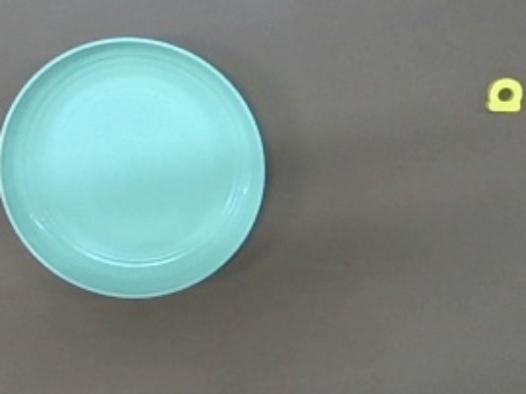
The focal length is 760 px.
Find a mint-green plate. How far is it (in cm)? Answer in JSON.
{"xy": [131, 147], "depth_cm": 57.5}
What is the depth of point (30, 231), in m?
0.58
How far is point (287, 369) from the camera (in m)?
0.62
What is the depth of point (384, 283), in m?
0.60
